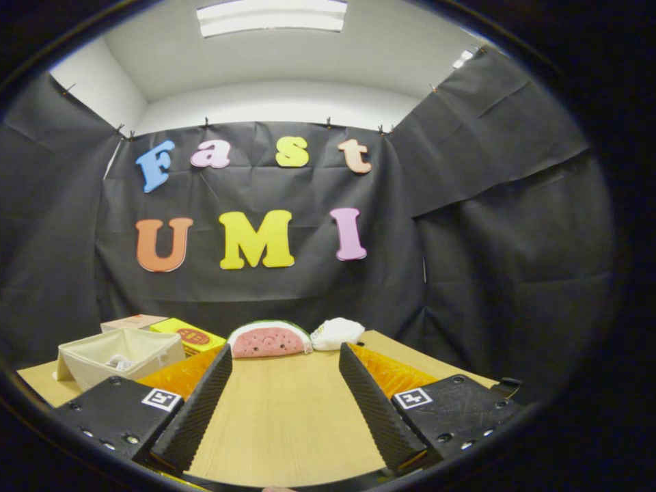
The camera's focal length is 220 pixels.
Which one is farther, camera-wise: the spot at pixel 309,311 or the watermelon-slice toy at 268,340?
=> The spot at pixel 309,311
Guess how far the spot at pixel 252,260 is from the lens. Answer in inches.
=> Roughly 40 in
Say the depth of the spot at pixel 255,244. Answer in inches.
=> Roughly 41 in
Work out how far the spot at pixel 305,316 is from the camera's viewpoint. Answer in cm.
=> Roughly 102 cm
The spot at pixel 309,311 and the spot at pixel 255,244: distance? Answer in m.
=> Roughly 0.46 m
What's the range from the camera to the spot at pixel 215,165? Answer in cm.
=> Roughly 106 cm
